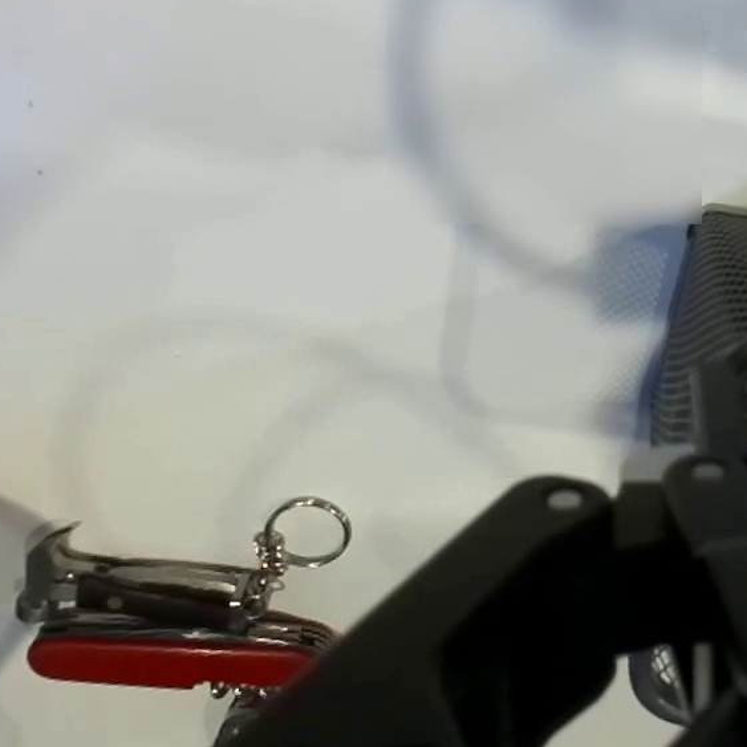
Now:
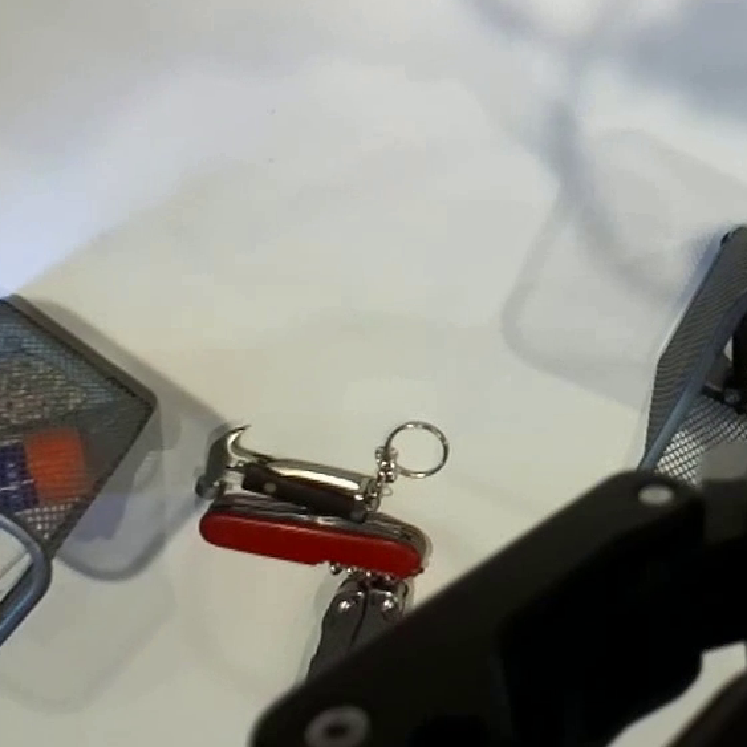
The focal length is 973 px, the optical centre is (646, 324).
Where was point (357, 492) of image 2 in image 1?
[234, 596]
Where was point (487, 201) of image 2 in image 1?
[359, 206]
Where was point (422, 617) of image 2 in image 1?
on the gripper
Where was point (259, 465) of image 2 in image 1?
[97, 574]
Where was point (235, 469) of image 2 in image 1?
[65, 581]
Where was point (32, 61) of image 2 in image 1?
out of view
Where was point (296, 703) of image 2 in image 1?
on the gripper
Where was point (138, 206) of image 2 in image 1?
out of view
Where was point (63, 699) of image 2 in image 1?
out of view
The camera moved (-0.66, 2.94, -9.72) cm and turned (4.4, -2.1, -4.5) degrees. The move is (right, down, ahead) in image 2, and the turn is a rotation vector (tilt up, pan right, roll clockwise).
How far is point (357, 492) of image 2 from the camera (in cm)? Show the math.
Match in image 1: (234, 596)
Lens distortion: small
Without the rotation = (234, 596) rotated by (-4.4, 2.1, 4.5) degrees = (243, 641)
Parallax in y = 641 - 492 = 149 px
Pixels from centre = 641 - 324 = 317 px
Depth = (focal length * move down - pixels from centre * move ahead) / parallax = (973 * 2.94 - 317 * (-9.72)) / 149 = (2860.62 - (-3081.24)) / 149 = 5941.86 / 149 = 39.9 cm
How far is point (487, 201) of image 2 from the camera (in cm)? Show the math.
Match in image 1: (359, 206)
Lens distortion: small
Without the rotation = (359, 206) rotated by (-4.4, 2.1, 4.5) degrees = (406, 262)
Parallax in x = 406 - 487 = -81 px
Pixels from centre = 406 - 646 = -240 px
Depth = (focal length * move right - pixels from centre * move ahead) / parallax = (973 * (-0.66) - (-240) * (-9.72)) / (-81) = (-642.18 - 2332.8) / (-81) = -2974.98 / (-81) = 36.7 cm
